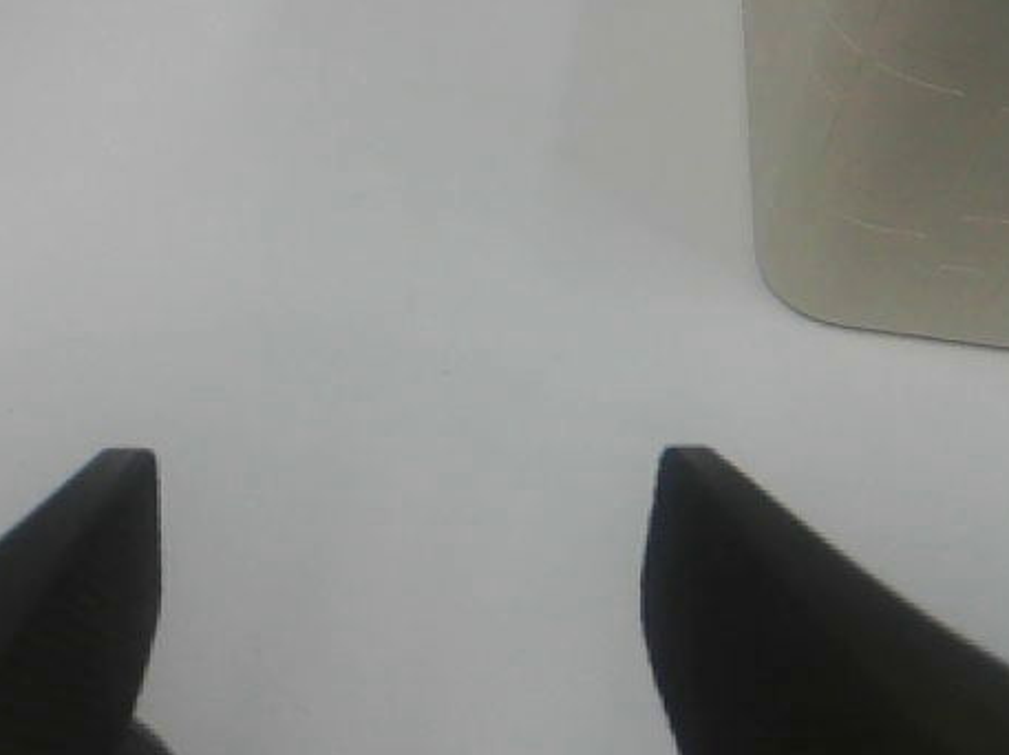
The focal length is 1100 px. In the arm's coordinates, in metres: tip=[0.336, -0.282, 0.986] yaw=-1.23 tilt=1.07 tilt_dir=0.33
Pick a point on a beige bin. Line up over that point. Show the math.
Beige bin: at (932, 82)
Going straight down, the gripper lands: below the image
Offset right in the image ≈ 0.167 m
Offset up in the image ≈ 0.199 m
Image right, in the arm's axes = (cos(yaw), sin(yaw)) = (cos(-1.23), sin(-1.23)) = (0.334, -0.942)
Image up, in the arm's axes = (-sin(yaw), cos(yaw)) = (0.942, 0.334)
Move = offset right * image right + offset up * image up = 0.167 * (0.334, -0.942) + 0.199 * (0.942, 0.334) = (0.243, -0.091) m
New position = tip + move = (0.336, -0.282) + (0.243, -0.091) = (0.579, -0.373) m
Length of the move = sqrt(0.243^2 + (-0.091)^2) = 0.259 m
Lined up before moving (within 0.02 m)? 0.259 >= 0.02, so no
